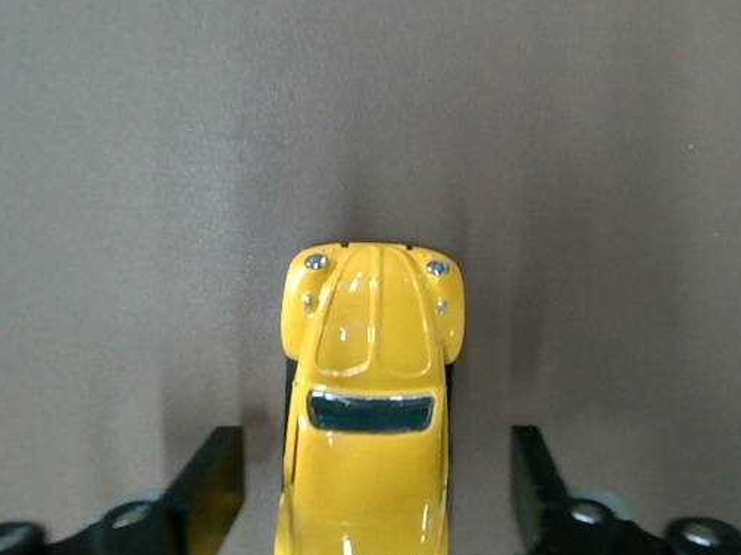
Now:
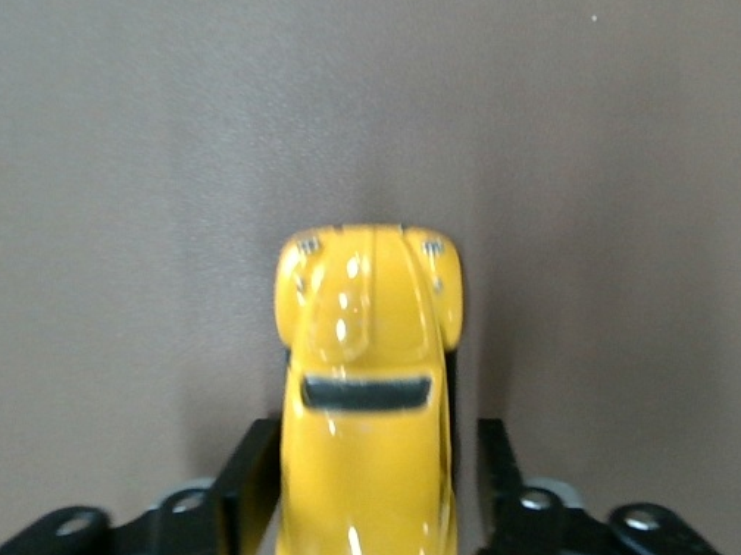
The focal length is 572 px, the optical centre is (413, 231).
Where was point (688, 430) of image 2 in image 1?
out of view
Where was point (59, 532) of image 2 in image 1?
on the gripper
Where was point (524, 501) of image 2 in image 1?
on the gripper
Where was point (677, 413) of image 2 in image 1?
out of view
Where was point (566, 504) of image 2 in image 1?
on the gripper
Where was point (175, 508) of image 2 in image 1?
on the gripper
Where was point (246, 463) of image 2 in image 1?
on the gripper
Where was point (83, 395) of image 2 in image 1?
out of view
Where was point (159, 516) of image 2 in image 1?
on the gripper
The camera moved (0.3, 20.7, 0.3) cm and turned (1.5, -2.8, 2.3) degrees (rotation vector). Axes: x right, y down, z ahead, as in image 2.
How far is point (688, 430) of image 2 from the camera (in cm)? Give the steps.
In image 1: out of view, so can't triangulate
Depth by eye ≈ 16.3 cm
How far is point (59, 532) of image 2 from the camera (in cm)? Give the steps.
In image 1: it moves with the camera, so can't triangulate
Depth by eye ≈ 10.3 cm
